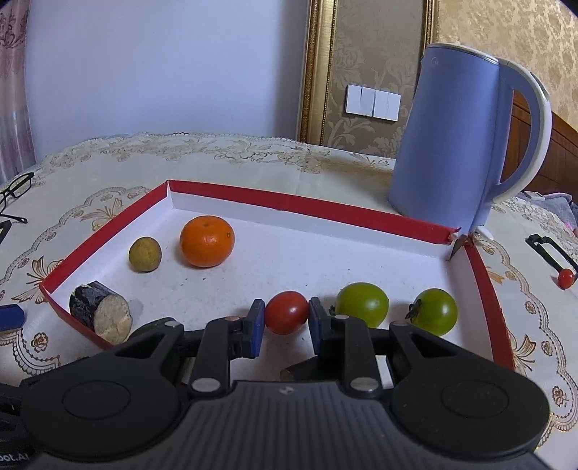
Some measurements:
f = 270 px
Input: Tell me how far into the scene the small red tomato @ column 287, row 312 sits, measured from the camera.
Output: about 12.9 centimetres
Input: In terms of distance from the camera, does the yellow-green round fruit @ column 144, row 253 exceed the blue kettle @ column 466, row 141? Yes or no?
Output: no
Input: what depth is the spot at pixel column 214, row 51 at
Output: about 68.3 centimetres
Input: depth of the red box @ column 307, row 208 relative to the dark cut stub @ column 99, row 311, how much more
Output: about 12.3 centimetres
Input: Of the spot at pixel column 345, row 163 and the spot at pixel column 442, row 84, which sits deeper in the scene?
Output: the spot at pixel column 345, row 163
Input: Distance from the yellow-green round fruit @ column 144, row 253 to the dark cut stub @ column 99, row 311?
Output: about 6.9 centimetres
